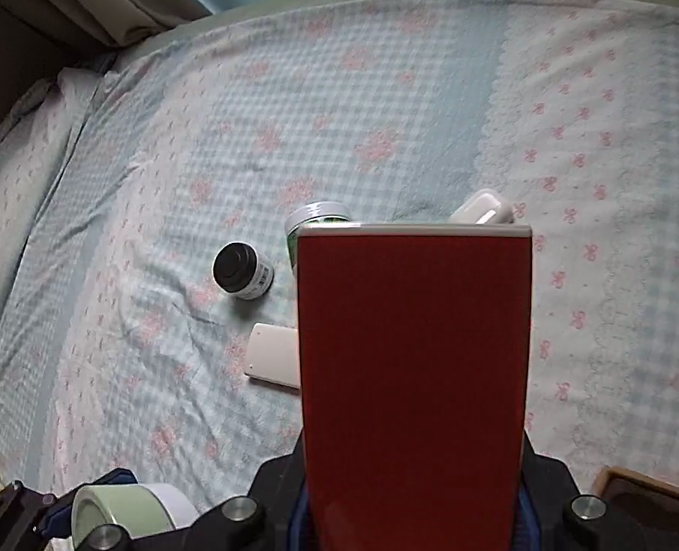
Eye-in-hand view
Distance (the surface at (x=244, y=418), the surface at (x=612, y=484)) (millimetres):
362
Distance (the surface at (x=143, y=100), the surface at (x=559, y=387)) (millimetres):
870
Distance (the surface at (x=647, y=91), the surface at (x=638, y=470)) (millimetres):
373
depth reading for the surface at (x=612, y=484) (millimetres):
217
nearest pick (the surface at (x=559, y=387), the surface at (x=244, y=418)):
surface at (x=559, y=387)
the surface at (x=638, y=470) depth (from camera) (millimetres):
279
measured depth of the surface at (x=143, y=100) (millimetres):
818
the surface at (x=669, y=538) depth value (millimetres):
58
